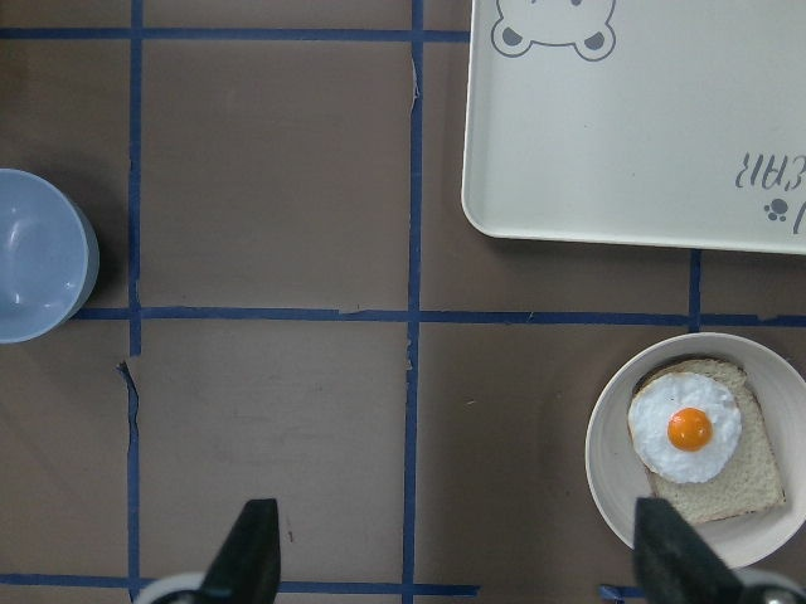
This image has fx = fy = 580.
Query: Please indicate whether the gripper jaws are to the right or left of the fried egg at column 684, row 418 in the image.
Result: Left.
Query: Would the plate at column 743, row 540 have to shift to the right or to the left to be centred horizontally in the shot?
Result: Left.
Query: The fried egg at column 684, row 418 needs to end up where the bread at column 746, row 487 is; how far left/right, up/down and forward/back should it go by the camera's axes?
Result: Right by 57 mm / down by 60 mm / forward by 11 mm.
Query: I need the image direction: is the plate at column 743, row 540 up or down from the fried egg at column 684, row 418 in this shot?
Result: Down.
